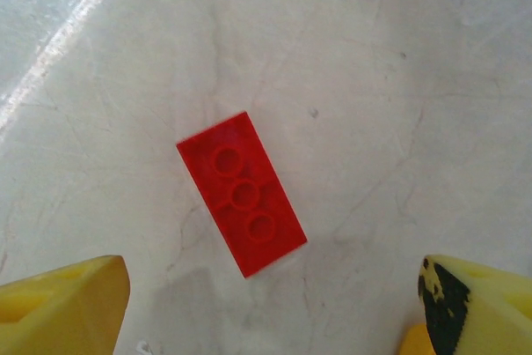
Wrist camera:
Q: From fingertips to the red rectangular plastic brick, what's the distance? In mm, please.
A: 54 mm
